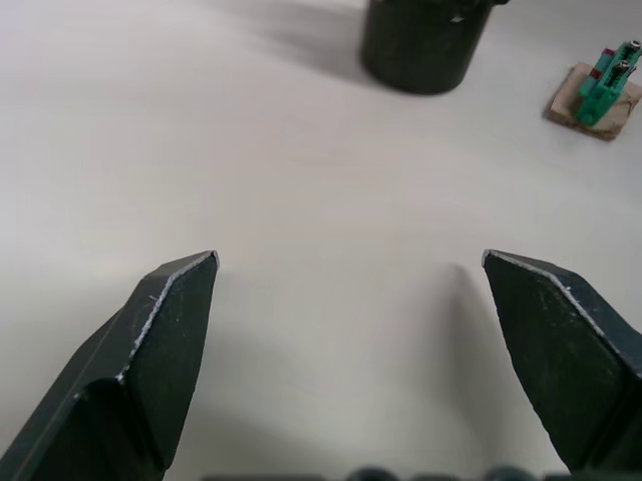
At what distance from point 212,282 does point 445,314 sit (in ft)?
0.202

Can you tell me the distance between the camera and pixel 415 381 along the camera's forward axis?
9.5 cm

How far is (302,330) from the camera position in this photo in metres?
0.100

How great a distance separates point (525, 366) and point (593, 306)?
0.83 inches

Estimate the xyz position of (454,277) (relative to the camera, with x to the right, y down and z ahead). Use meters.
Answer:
(0.038, 0.011, 0.112)

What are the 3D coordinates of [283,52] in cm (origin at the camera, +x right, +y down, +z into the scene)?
(-1.6, -8.0, 17.0)

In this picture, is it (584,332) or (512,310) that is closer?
(584,332)

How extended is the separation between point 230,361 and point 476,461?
0.193 feet

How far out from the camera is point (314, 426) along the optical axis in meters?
0.088

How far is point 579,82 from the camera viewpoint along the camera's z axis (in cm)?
17.5

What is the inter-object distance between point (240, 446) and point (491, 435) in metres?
0.055

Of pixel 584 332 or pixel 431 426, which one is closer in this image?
pixel 584 332

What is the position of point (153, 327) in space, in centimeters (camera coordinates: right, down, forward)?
(-2.7, 1.5, 6.4)

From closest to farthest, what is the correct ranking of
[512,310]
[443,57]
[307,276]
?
1. [512,310]
2. [307,276]
3. [443,57]

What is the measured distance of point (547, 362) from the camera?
0.238 feet

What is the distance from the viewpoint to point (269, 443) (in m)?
0.085

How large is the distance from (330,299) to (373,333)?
0.047ft

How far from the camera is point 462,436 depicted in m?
0.087

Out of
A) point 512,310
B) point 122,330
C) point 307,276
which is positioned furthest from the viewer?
point 307,276

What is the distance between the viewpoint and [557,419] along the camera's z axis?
0.070 meters

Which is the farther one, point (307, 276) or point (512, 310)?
point (307, 276)

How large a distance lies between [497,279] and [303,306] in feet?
0.160

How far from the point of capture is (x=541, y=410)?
0.075 metres
